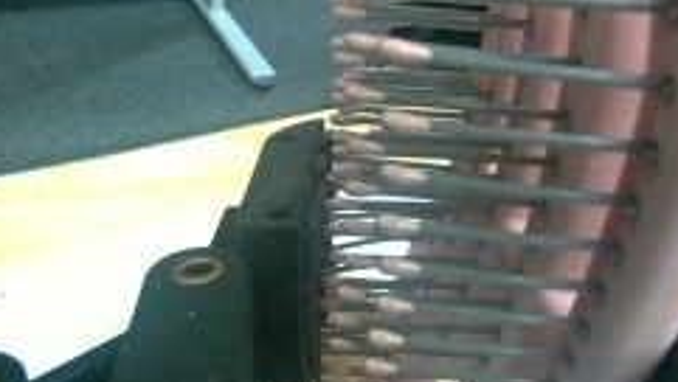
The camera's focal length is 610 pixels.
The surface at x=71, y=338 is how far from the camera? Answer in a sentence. The surface at x=71, y=338 sits about 26.4 centimetres away.
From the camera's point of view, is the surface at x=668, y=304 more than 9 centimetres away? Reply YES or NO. NO
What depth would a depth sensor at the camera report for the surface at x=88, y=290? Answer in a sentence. It's roughly 28.6 centimetres from the lens.
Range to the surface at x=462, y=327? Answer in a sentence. I'd say 7.8 centimetres.
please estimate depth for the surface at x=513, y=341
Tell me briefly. Looks like 7.4 centimetres.
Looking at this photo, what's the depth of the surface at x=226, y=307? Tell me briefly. 7.0 centimetres, roughly.
